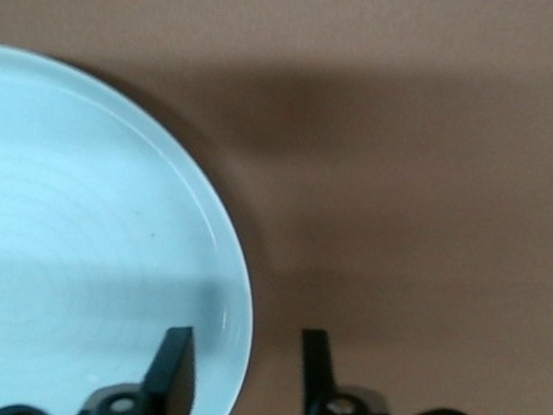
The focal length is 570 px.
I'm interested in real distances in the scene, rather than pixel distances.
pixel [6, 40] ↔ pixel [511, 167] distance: 18.0 centimeters
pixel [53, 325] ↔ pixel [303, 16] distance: 14.8 centimeters
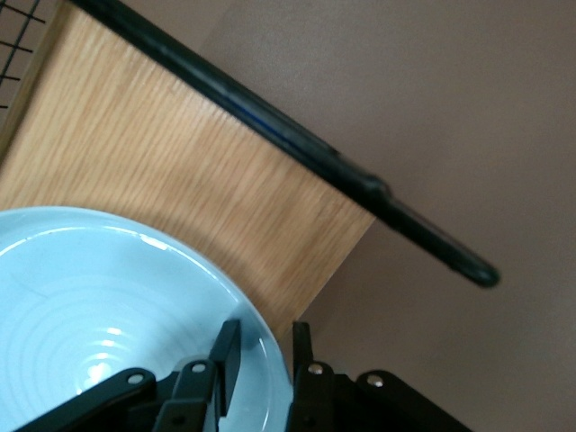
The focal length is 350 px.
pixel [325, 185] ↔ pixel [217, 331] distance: 8.1 centimeters
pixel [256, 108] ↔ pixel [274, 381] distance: 12.0 centimeters
